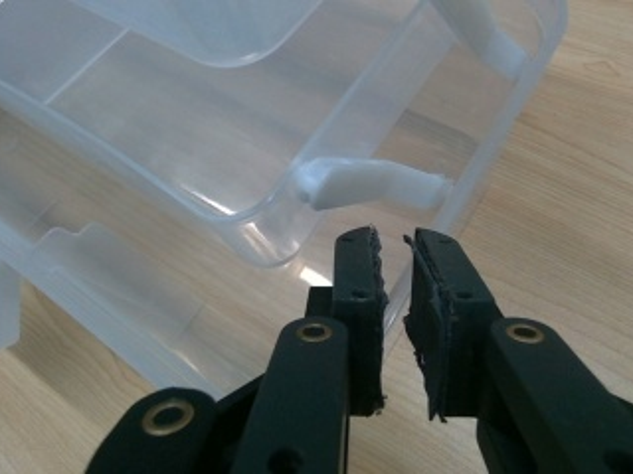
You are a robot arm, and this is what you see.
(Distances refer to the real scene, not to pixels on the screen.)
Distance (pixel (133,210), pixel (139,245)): 1.0 inches
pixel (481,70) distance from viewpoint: 10.0 inches
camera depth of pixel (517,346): 2.5 inches
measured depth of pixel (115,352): 8.9 inches
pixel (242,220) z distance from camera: 9.3 inches
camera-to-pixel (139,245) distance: 9.7 inches
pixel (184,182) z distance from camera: 10.2 inches
